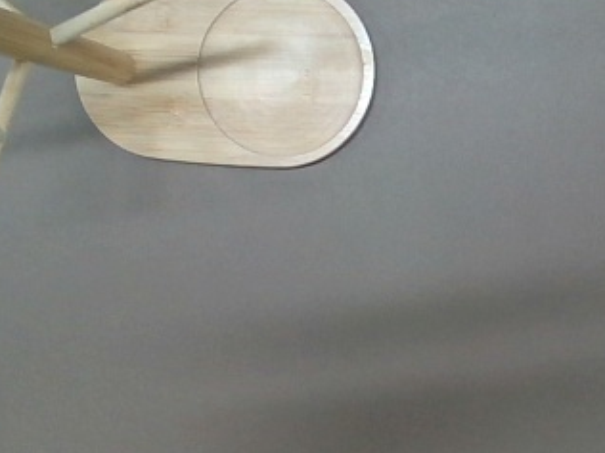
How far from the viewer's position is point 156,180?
573 mm

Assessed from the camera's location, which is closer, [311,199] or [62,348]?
[311,199]

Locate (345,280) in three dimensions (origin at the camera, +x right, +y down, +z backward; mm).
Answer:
(33, 40, -556)

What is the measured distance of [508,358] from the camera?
0.54m

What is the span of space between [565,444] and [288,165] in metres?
0.30

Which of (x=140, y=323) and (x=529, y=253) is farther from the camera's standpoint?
(x=140, y=323)

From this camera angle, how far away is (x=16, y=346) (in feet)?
1.98

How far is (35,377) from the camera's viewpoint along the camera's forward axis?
604 mm

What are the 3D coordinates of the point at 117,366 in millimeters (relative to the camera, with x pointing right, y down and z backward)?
(-142, 109, -592)

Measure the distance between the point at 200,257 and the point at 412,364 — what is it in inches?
7.08

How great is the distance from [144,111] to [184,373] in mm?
200

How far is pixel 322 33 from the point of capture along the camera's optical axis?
535 mm

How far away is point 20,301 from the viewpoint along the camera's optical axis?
0.60 metres

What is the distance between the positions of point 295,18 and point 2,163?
0.25m

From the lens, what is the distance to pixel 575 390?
1.752ft

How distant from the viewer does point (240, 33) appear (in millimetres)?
546

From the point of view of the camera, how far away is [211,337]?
57.7 cm

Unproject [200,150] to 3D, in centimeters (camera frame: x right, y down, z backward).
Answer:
(-7.4, -5.6, -55.8)

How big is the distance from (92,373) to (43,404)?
49mm

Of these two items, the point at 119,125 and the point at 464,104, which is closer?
the point at 464,104

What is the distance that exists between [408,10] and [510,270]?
0.20 m
